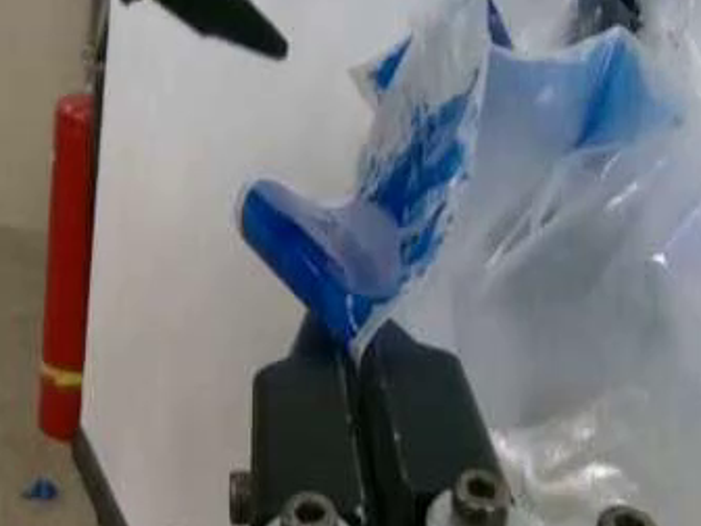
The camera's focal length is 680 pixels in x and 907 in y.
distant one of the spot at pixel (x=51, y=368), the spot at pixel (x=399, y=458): The spot at pixel (x=51, y=368).
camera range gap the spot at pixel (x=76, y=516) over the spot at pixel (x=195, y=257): 22 centimeters.
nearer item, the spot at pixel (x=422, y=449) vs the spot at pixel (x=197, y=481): The spot at pixel (x=422, y=449).
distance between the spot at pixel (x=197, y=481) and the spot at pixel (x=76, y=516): 36 centimeters.
